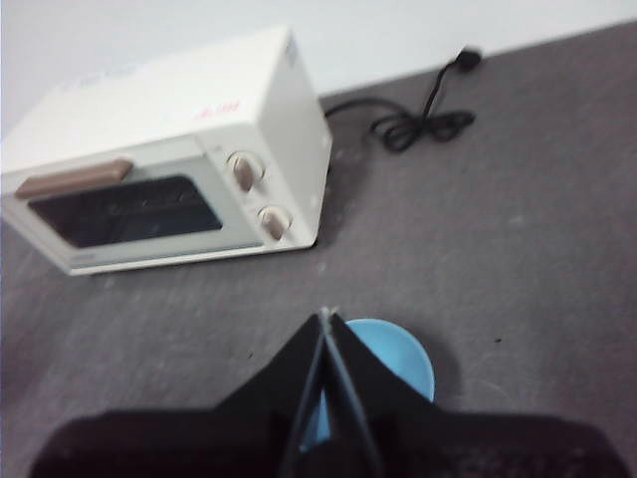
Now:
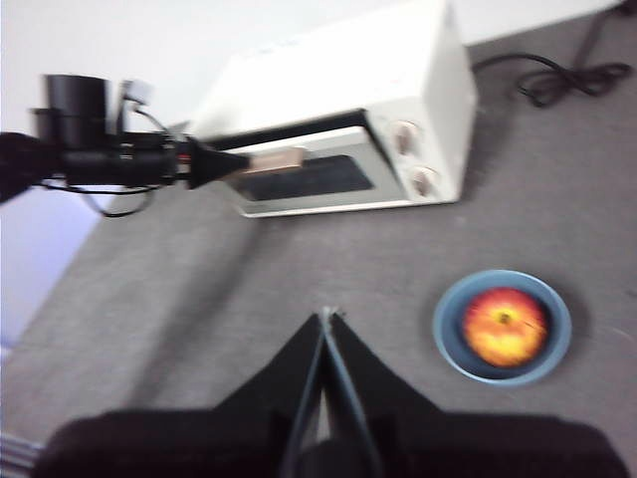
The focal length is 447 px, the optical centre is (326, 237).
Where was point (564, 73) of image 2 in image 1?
[414, 119]
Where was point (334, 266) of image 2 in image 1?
[178, 328]
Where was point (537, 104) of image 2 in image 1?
[392, 148]
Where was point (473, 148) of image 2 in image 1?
[333, 192]
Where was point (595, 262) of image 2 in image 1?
[456, 305]
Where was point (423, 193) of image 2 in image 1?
[275, 237]
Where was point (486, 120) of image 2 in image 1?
[343, 165]
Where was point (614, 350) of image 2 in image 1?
[482, 403]
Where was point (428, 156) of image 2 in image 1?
[275, 194]
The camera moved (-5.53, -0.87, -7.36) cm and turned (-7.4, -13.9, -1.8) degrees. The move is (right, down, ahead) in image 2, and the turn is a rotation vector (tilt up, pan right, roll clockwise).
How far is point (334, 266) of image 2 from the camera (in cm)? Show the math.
In image 1: (178, 328)
Lens distortion: small
Corrected for the turn = (178, 328) rotated by (7.4, 13.9, 1.8) degrees = (291, 263)
Parallax in x = 291 - 334 = -43 px
Pixels from centre = 291 - 326 = -35 px
Depth = (focal length * move right - pixels from centre * move ahead) / parallax = (447 * (-5.53) - (-35) * (-7.36)) / (-43) = (-2471.91 - 257.6) / (-43) = -2729.51 / (-43) = 63.5 cm
